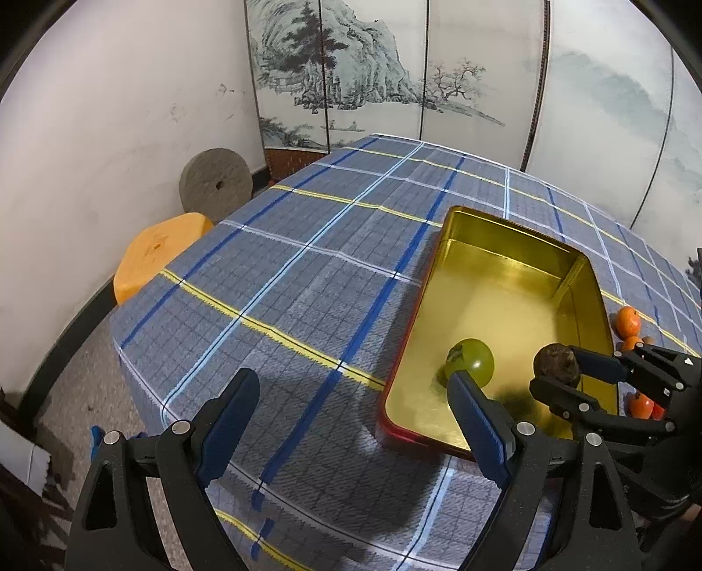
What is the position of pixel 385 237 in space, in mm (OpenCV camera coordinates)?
(38, -68, 301)

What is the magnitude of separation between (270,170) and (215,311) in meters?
1.66

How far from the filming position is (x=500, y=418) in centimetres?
7.4

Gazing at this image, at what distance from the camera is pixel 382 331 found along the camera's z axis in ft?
0.72

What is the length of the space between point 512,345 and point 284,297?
21.2 cm

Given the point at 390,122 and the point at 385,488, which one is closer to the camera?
the point at 385,488

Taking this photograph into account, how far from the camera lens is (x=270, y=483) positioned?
13.8 centimetres

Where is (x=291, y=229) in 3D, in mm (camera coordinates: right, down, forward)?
(-74, -83, 316)

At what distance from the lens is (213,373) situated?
0.628 ft

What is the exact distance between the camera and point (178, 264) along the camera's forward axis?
28.2 cm

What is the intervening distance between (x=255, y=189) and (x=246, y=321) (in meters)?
1.64

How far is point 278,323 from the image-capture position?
0.736ft

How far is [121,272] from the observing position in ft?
1.69

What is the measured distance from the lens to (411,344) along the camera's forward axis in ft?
0.68

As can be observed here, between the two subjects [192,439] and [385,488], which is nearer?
[192,439]

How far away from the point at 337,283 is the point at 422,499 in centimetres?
19.6

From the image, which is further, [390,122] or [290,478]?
[390,122]
